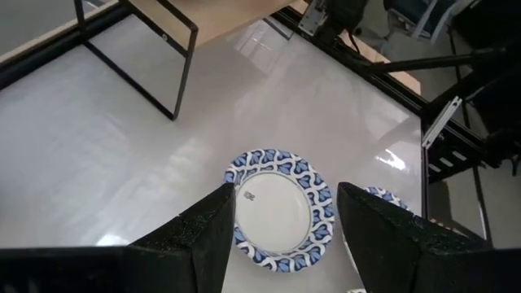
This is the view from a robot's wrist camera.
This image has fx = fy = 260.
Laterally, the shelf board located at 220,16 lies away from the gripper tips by 7.2 cm to the left.
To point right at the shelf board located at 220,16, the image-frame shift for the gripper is up.
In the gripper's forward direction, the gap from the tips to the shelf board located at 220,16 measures 31.9 cm.
